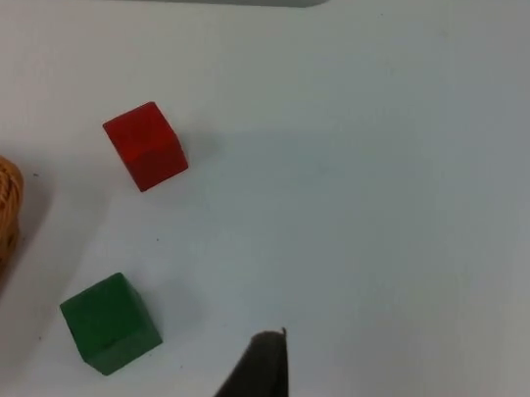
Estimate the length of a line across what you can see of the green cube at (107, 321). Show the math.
Real size ~ 6.7 cm
Endpoints: (89, 287), (130, 362)
Apparent size = sqrt((130 - 89)**2 + (362 - 287)**2) = 85 px
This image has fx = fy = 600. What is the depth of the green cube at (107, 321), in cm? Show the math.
Depth = focal length * real size / apparent size = 600 * 6.7 / 85 = 47.3 cm
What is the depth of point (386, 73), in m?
0.604
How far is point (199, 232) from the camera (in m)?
0.520
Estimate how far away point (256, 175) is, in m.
0.547
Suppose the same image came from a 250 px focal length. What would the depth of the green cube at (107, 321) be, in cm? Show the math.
Depth = focal length * real size / apparent size = 250 * 6.7 / 85 = 19.7 cm
